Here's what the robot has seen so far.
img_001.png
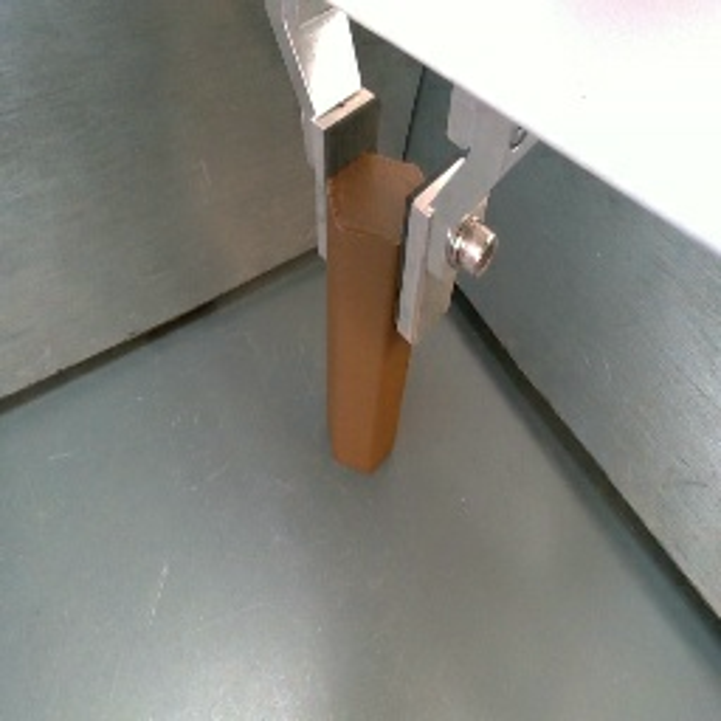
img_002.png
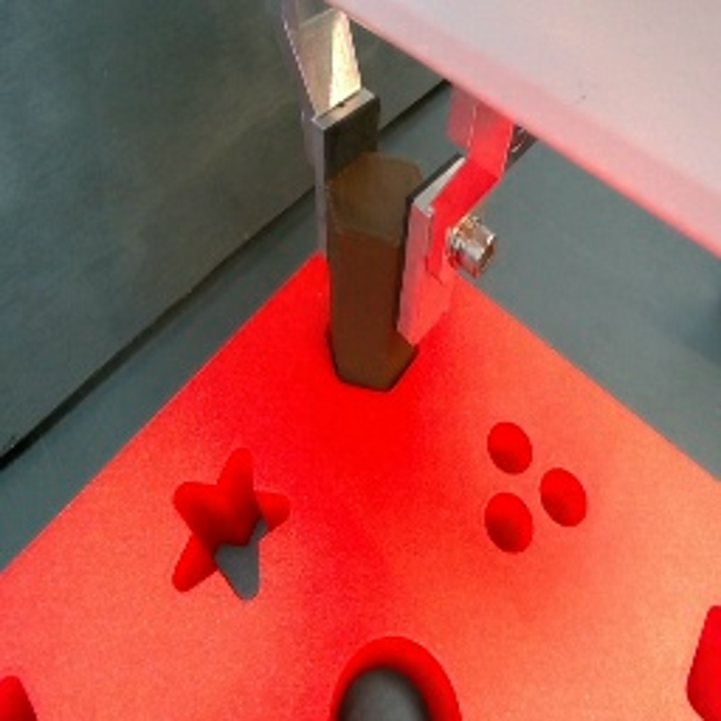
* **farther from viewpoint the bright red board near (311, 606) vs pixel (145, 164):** pixel (145, 164)
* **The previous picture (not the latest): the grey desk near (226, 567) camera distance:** 0.176 m
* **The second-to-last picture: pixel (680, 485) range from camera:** 0.176 m
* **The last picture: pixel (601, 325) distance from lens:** 0.236 m
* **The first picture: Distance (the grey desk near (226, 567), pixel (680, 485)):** 0.184 m
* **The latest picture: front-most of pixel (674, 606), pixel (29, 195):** pixel (674, 606)
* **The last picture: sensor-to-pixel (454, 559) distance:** 0.134 m
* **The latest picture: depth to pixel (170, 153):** 0.227 m
